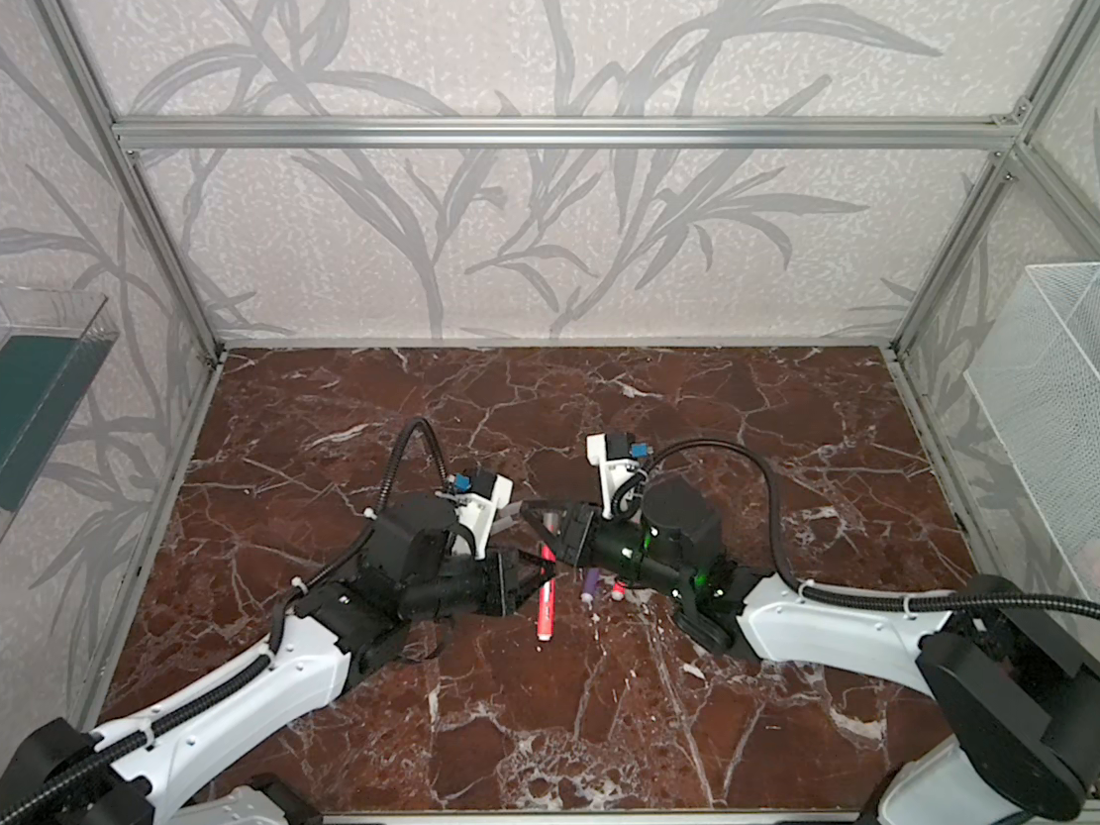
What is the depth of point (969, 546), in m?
1.02
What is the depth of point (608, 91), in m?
0.95
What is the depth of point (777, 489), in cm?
106.7
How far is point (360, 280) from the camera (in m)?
1.18
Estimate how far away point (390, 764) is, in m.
0.82
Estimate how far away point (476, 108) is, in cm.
96.6
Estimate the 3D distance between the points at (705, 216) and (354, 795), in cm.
89.8
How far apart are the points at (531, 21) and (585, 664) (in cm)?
78.3
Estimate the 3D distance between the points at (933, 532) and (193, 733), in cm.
95.5
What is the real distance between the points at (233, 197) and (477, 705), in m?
0.78
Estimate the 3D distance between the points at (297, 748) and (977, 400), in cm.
91.5
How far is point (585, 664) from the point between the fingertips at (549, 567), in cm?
17.5
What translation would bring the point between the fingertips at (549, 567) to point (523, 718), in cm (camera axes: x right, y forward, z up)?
-2.8, 5.4, -18.9
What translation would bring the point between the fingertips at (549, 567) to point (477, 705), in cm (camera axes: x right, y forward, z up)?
-8.2, 6.5, -17.8
